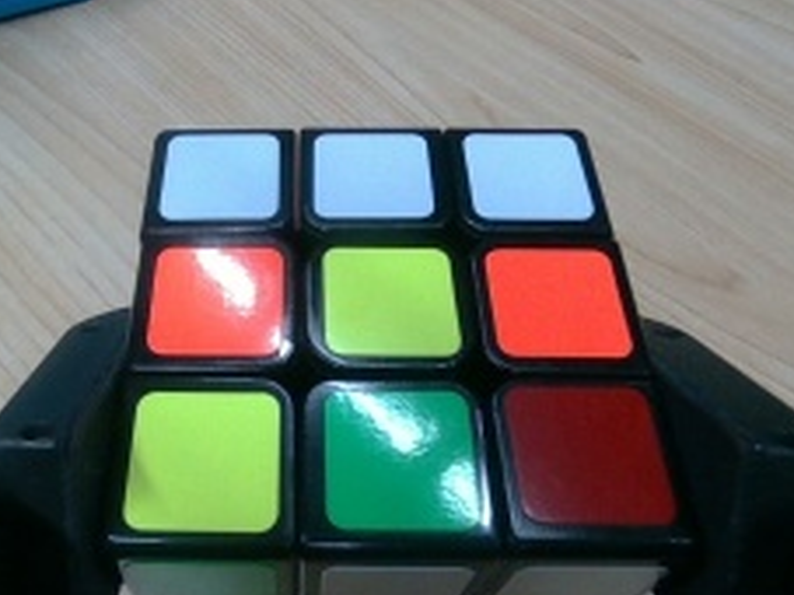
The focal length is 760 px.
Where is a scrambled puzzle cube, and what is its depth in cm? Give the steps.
Pixel: (393, 505)
Edges: (127, 398), (652, 398)
Size in pixels = 652 − 127 = 525 px
Actual size ≈ 5.7 cm
Depth = focal length × actual size ÷ size in pixels = 760 × 5.7 ÷ 525 = 8.3 cm
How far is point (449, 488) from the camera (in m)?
0.077
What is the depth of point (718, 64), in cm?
25.9
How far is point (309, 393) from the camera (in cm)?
8.3
